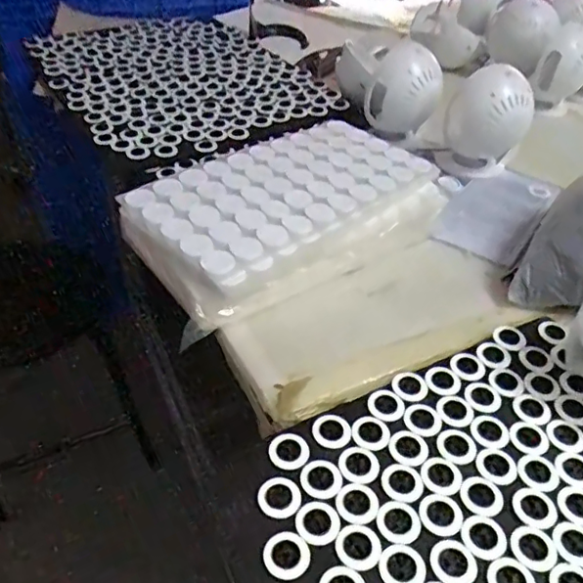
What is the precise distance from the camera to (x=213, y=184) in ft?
1.848

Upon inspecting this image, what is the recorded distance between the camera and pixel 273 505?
0.376 m

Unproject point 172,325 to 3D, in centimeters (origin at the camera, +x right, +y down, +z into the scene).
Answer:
(-10.2, 2.9, 48.4)

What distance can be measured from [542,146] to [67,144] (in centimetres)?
69.7

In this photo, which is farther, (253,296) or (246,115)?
(246,115)

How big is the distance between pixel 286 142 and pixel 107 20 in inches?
20.89

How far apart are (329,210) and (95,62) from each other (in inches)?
20.27

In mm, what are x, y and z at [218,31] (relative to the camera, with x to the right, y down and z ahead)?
(-125, -446, 972)

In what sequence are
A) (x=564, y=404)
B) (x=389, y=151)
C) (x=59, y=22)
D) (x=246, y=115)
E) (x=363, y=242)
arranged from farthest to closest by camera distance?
(x=59, y=22)
(x=246, y=115)
(x=389, y=151)
(x=363, y=242)
(x=564, y=404)

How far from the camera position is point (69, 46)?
2.897 ft

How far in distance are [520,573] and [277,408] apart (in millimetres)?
194

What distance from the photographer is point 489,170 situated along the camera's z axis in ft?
2.431

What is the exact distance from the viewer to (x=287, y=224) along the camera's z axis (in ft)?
1.726

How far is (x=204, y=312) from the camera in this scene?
47.9 cm

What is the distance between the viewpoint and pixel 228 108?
2.529 feet

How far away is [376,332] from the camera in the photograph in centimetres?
57.6

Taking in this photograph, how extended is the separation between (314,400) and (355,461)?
2.38 inches

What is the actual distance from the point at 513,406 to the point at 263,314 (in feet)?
0.741

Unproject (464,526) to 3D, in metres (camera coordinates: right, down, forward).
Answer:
(0.113, 0.154, 0.371)

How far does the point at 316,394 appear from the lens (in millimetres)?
448

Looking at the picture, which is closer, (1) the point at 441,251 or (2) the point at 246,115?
(1) the point at 441,251

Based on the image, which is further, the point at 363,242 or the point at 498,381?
the point at 363,242

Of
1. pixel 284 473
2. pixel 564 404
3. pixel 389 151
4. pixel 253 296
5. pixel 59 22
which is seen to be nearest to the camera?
pixel 284 473
